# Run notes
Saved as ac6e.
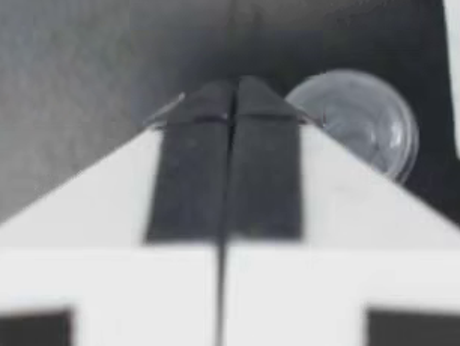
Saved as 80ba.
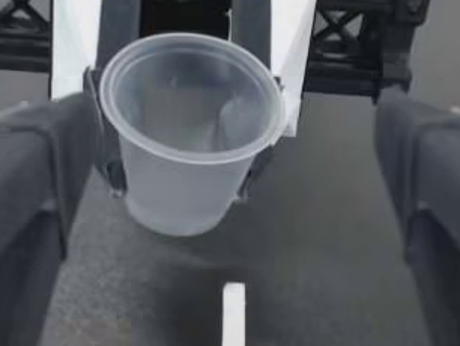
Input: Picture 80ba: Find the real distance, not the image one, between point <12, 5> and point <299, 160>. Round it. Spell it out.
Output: twenty centimetres
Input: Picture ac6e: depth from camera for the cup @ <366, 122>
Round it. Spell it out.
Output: thirty-three centimetres
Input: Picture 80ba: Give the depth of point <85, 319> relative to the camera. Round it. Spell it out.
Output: thirty-nine centimetres
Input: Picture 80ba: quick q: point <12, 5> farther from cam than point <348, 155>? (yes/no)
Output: no
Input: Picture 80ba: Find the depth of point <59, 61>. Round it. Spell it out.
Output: twenty-eight centimetres
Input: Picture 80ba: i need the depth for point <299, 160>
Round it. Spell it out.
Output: forty-seven centimetres
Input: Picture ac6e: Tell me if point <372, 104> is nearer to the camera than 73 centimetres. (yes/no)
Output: yes
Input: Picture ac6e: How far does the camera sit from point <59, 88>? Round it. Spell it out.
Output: thirty-five centimetres
